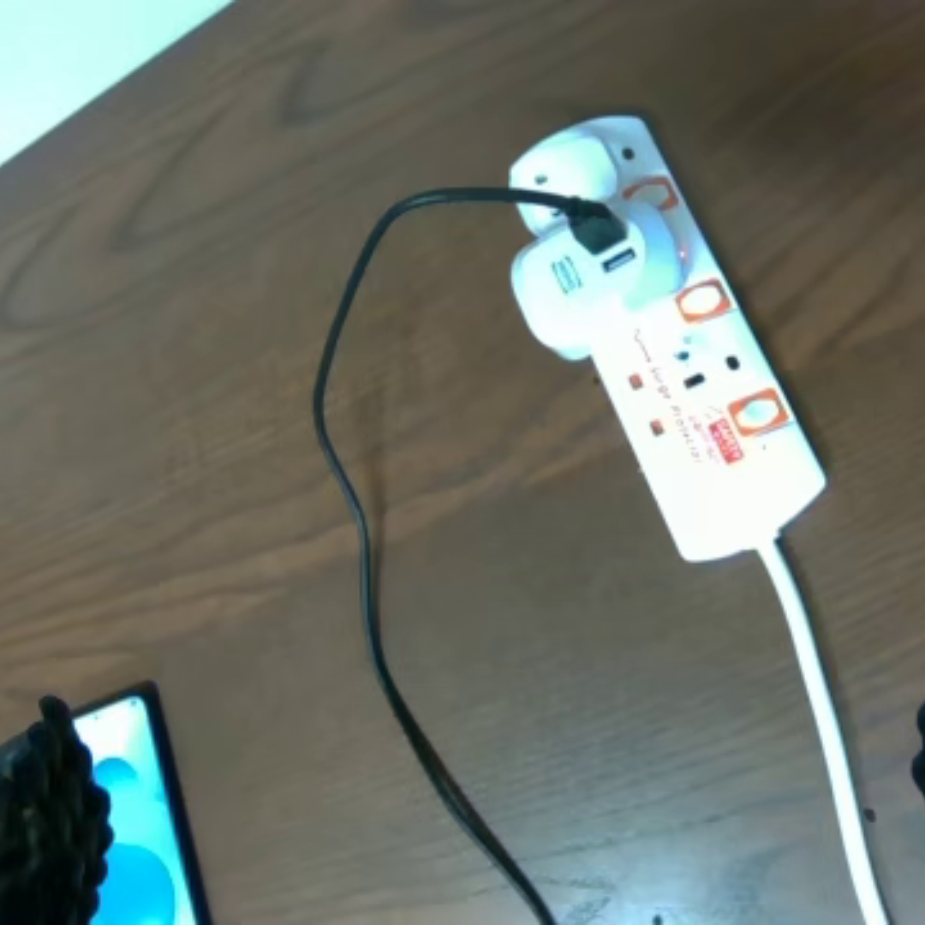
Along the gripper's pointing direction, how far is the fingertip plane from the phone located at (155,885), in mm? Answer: Roughly 232 mm.
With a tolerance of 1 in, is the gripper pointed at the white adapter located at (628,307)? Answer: No.
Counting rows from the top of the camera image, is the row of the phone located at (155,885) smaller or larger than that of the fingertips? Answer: Larger.
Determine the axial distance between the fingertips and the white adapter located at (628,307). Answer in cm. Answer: Roughly 25.8 cm.
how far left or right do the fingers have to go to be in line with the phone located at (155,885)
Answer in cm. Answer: Left: 17.3 cm.
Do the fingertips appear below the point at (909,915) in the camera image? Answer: No.
